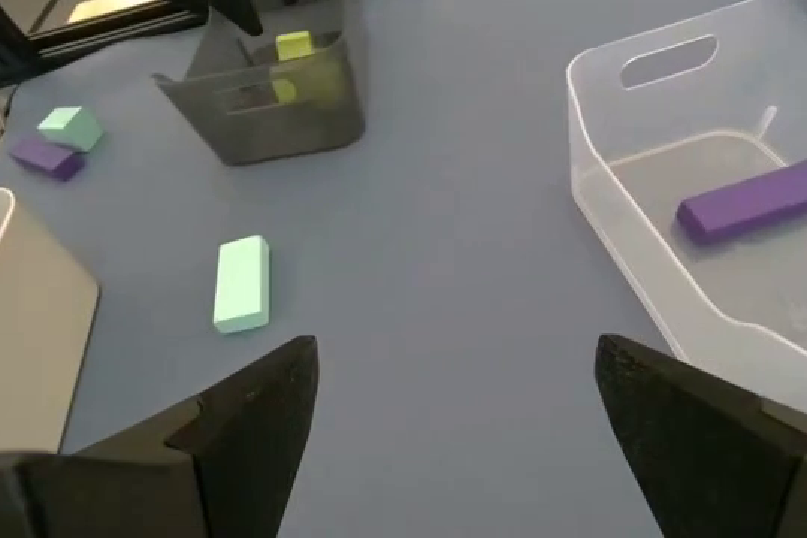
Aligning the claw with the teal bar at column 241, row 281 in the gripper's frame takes 4.4 inches to the left and 2.0 inches down.
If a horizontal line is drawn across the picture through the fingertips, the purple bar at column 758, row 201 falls above it.
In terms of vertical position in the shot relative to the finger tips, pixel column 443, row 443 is further down.
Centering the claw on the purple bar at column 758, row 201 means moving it 6.8 inches to the right and 0.1 inches up.
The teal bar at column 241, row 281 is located 8.3 inches from the end effector's fingertips.
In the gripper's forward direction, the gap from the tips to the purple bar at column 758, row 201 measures 6.1 inches.
